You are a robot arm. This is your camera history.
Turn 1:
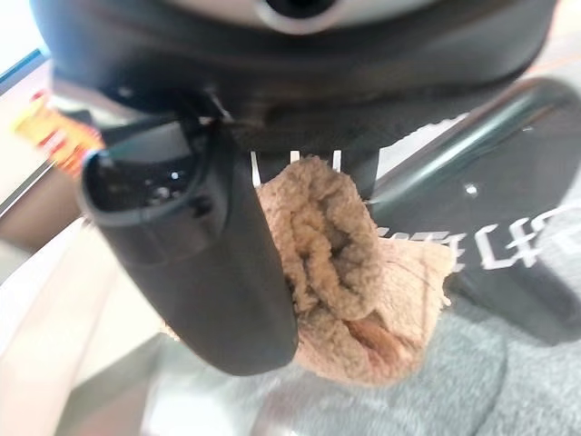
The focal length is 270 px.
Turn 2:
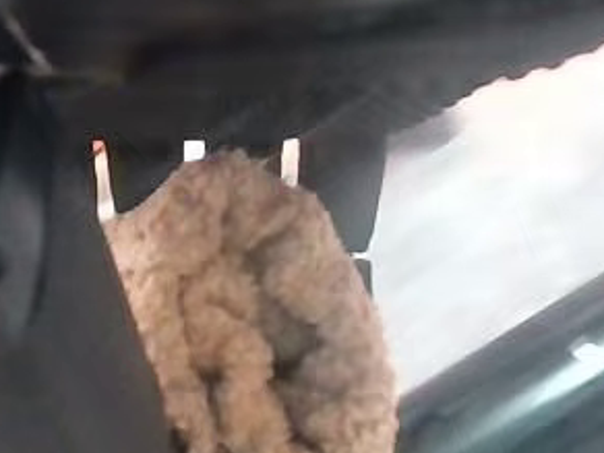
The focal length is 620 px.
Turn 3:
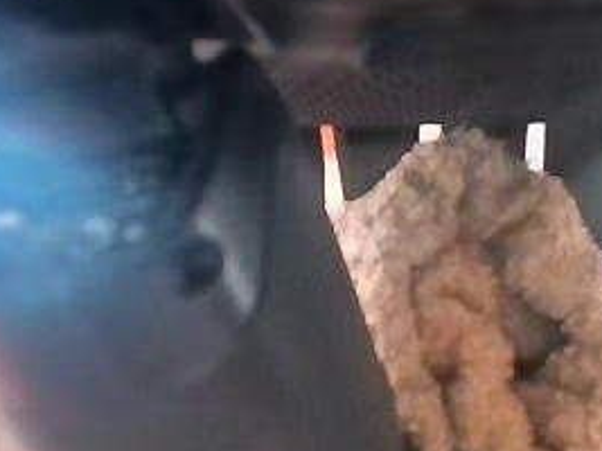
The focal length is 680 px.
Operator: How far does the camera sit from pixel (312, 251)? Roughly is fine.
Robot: 6 cm
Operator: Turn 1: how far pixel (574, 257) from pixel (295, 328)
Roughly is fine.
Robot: 14 cm
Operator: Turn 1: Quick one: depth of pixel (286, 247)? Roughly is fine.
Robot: 8 cm
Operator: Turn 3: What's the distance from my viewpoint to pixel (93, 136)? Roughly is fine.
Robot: 6 cm
